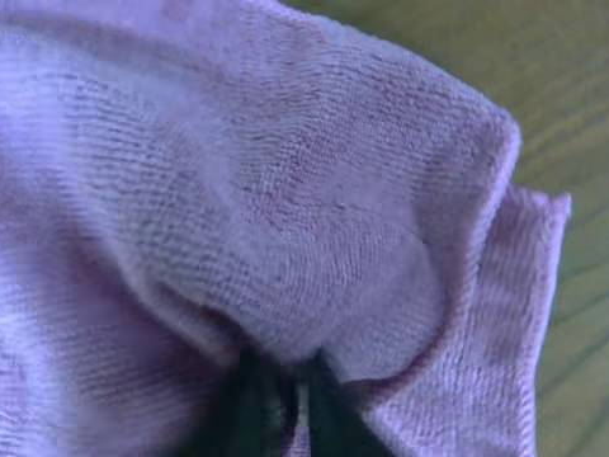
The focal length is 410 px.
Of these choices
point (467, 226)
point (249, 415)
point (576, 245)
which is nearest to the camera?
point (249, 415)

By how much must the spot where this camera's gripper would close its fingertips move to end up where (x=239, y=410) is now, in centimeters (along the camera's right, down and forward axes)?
(-0.4, -0.6, -3.0)

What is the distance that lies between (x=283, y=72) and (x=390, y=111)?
1.19 inches

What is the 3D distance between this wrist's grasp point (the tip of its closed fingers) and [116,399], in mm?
37

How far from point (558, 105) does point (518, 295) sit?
70 mm

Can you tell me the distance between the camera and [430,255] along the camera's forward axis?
4.46 inches

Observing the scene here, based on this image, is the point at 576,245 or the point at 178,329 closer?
the point at 178,329

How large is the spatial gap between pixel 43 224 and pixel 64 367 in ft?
0.109

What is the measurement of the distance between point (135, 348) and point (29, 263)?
0.031 meters

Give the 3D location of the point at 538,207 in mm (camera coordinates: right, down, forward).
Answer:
(63, -6, 116)

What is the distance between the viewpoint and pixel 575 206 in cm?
13.9

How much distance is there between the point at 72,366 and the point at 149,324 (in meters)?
0.019

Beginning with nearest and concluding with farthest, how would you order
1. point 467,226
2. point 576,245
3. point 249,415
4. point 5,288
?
point 249,415 < point 5,288 < point 467,226 < point 576,245

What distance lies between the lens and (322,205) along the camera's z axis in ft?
0.351

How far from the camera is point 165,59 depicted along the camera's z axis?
0.106 metres

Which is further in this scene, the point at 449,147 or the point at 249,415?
the point at 449,147

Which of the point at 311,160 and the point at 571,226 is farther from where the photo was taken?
the point at 571,226

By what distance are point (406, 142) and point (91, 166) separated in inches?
3.10

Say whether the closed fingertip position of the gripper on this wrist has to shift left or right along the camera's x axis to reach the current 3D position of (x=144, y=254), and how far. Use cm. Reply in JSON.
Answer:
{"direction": "left", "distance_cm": 2.9}

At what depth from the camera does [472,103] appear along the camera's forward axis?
10.9cm

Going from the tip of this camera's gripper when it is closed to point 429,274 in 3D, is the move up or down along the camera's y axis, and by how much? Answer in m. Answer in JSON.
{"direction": "up", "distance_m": 0.022}

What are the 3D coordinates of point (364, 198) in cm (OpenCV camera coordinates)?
(1.6, -0.8, 11.1)

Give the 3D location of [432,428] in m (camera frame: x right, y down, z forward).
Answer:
(0.035, 0.056, 0.117)

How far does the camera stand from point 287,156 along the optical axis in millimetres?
107

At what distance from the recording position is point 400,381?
11.1cm

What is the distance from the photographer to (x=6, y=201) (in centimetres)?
9.1

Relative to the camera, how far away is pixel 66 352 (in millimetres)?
89
